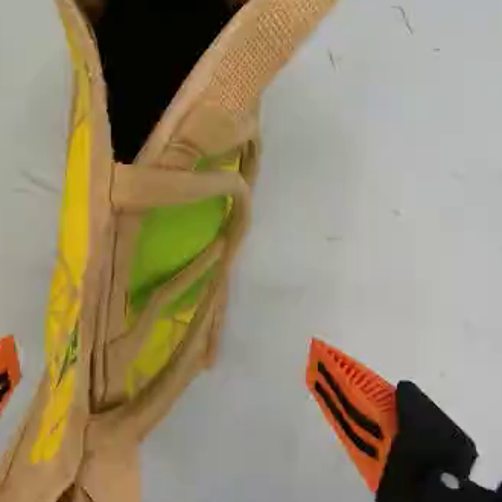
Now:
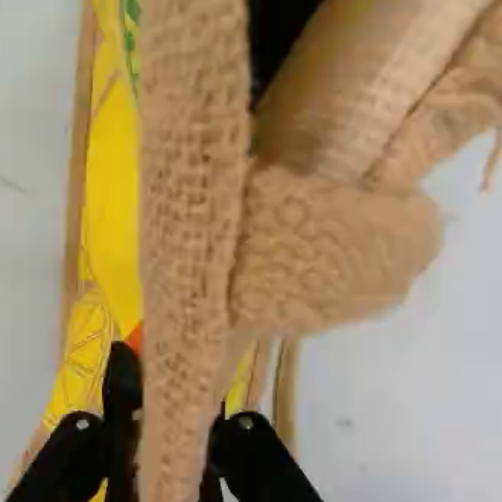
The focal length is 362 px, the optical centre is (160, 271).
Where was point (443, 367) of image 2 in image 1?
[394, 336]
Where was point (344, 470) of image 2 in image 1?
[316, 425]
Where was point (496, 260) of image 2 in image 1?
[433, 248]
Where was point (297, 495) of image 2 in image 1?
on the gripper
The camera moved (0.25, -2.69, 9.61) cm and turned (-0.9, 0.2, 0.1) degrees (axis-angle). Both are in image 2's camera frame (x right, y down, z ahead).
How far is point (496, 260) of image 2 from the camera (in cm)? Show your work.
In image 1: (433, 248)
Lens distortion: too large to triangulate
Estimated depth ≈ 36.9 cm
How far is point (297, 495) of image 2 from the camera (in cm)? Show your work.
In image 1: it moves with the camera, so can't triangulate
Estimated depth ≈ 9.9 cm
